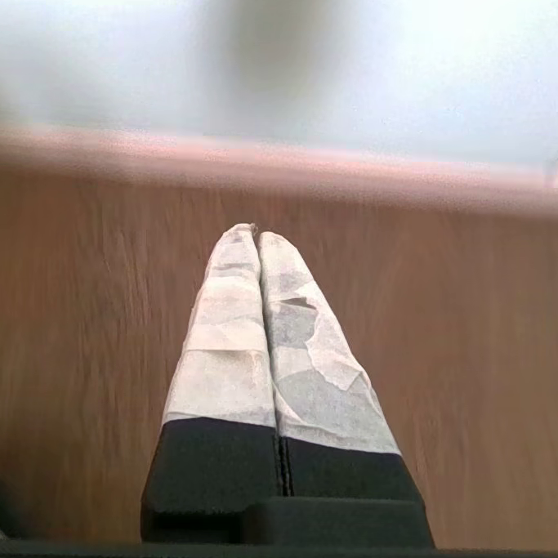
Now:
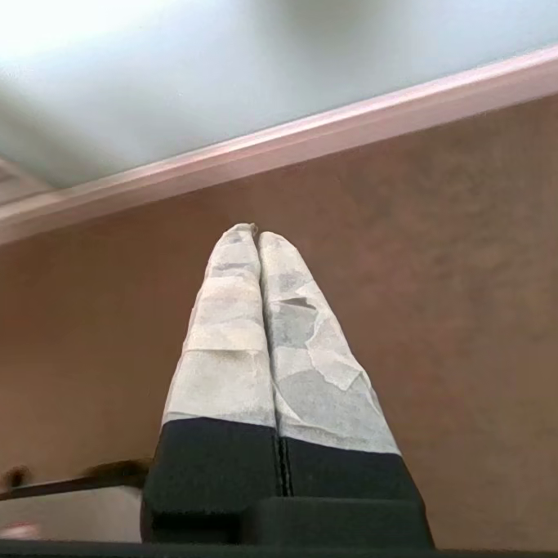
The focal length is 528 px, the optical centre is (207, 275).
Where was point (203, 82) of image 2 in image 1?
[129, 67]
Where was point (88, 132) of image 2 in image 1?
out of view
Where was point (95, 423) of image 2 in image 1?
out of view
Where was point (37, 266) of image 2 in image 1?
out of view
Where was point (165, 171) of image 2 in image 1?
[56, 136]
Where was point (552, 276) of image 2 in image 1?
[366, 344]
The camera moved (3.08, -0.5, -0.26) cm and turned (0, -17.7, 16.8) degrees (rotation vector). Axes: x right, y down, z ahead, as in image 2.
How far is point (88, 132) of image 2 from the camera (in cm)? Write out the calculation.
Same point in image 1: out of view, so can't triangulate
Estimated depth ≈ 60.9 cm
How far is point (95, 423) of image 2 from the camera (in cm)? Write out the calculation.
Same point in image 1: out of view, so can't triangulate
Estimated depth ≈ 75.2 cm
